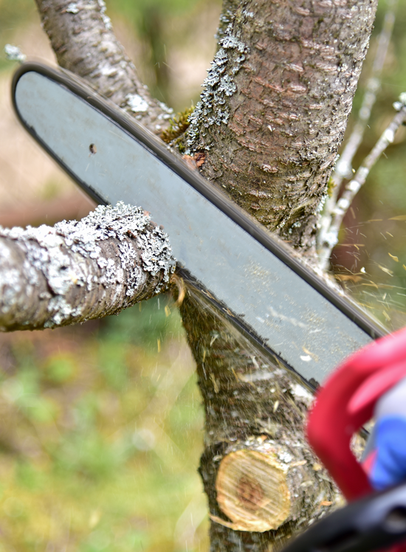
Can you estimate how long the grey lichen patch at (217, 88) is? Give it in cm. 10.7
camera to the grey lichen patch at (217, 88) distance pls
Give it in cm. 41.0
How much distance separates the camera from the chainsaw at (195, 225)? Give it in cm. 42.2
